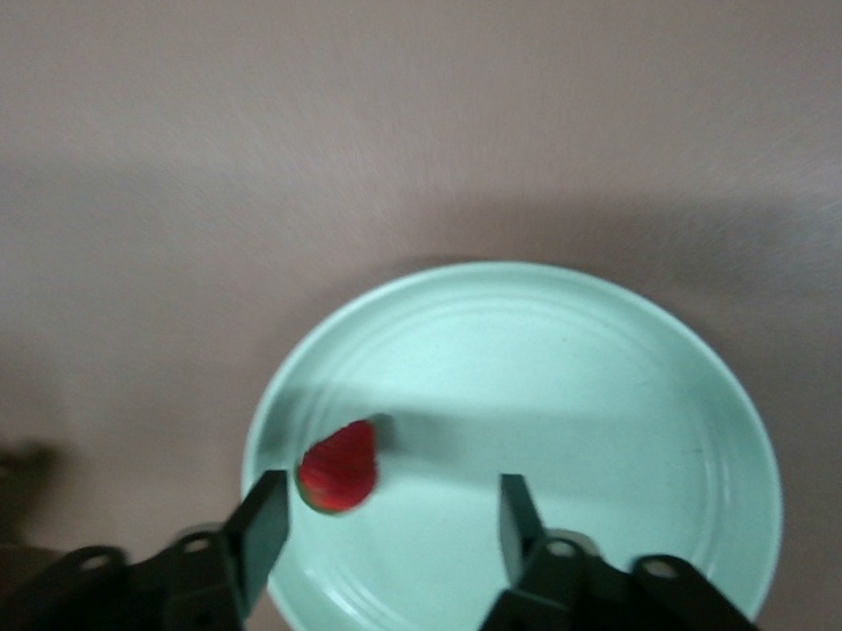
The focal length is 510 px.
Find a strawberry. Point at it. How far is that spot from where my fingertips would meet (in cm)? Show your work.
Where the fingertips would meet: pixel (393, 513), depth: about 16.4 cm
Strawberry: pixel (337, 469), depth: about 18.2 cm
Ahead = object depth - fingertip depth = 18.2 - 16.4 = 1.8 cm
Right of the fingertips: about -2.1 cm
Down from the fingertips: about -0.9 cm
Straight-line distance = sqrt(ahead^2 + right^2 + down^2) = sqrt(1.8^2 + (-2.1)^2 + (-0.9)^2) = 2.9 cm
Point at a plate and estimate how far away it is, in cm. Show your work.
Position in the image: (545, 373)
Edges: (245, 457), (764, 431)
Apparent size = sqrt((764 - 245)^2 + (457 - 431)^2) = 520 px
Physical size: about 18.8 cm
Depth = focal length * physical size / apparent size = 510 * 18.8 / 520 = 18.4 cm
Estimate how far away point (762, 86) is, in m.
0.17
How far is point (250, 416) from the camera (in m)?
0.23
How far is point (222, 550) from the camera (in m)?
0.11
